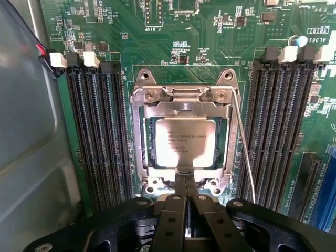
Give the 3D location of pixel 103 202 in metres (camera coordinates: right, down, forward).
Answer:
(-0.058, 0.067, 0.185)

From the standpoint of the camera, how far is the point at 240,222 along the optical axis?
9.7 centimetres

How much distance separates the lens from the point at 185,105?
14.1 centimetres

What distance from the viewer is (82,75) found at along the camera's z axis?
0.140 m

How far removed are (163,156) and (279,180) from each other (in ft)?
0.312

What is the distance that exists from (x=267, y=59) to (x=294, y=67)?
21 millimetres

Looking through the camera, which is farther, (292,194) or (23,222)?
(292,194)

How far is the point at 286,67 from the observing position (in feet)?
0.394

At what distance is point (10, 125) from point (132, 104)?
72 millimetres

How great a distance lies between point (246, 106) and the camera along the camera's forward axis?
0.472ft

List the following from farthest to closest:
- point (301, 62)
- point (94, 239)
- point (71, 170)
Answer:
point (71, 170), point (301, 62), point (94, 239)

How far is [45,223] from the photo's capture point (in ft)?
0.473

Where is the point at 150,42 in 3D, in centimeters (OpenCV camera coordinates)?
(-1.1, -5.6, 13.4)

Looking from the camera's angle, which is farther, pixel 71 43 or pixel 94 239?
pixel 71 43

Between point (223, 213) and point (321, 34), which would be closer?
point (223, 213)

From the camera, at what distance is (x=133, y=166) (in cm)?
16.9

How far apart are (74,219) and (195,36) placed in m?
0.181

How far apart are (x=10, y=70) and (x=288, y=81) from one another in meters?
0.165

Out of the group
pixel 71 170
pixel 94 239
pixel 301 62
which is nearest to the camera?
pixel 94 239

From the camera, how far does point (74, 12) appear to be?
0.424 ft

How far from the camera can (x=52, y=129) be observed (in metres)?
0.148

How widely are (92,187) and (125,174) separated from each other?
0.033 meters

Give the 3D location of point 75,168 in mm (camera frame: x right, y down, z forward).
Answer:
(-78, 34, 174)
